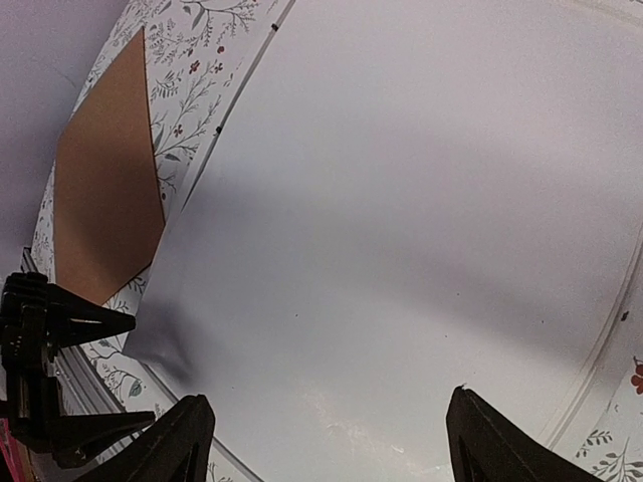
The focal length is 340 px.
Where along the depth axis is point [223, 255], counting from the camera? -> 0.259 m
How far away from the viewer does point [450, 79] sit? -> 0.196 m
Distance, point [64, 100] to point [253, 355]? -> 0.676 m
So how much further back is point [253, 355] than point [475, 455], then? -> 0.153 m
